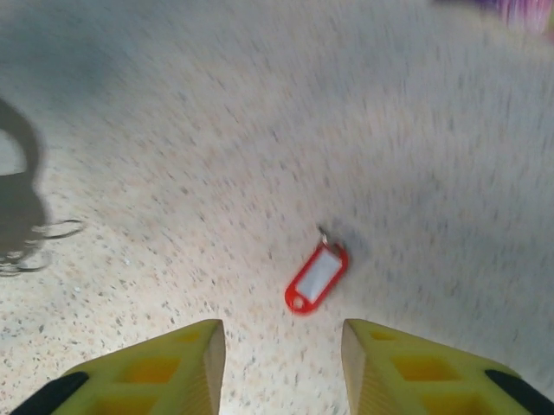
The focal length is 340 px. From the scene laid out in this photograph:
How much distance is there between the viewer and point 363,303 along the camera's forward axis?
200 millimetres

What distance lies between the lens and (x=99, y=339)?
223mm

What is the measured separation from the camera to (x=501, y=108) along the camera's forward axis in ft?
0.698

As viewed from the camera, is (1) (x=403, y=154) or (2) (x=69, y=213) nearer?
(1) (x=403, y=154)

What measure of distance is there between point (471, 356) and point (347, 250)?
0.140m

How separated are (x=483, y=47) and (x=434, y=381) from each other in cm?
24.2

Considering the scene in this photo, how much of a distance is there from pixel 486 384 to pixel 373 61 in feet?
0.735

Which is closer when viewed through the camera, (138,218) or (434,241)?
(434,241)

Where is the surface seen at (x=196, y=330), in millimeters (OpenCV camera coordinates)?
(-20, 30, 84)

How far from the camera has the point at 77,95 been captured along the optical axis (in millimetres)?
274

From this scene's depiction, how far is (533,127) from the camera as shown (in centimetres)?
20.7

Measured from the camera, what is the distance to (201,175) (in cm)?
23.8

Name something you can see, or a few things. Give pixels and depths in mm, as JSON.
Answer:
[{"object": "keys", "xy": [317, 277], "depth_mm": 207}]

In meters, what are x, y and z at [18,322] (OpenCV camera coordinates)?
(-0.183, 0.078, 0.236)

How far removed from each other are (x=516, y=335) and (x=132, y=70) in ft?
1.045

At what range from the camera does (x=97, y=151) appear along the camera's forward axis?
0.258m

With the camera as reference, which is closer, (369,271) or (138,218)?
(369,271)

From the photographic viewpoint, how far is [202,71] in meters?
0.258
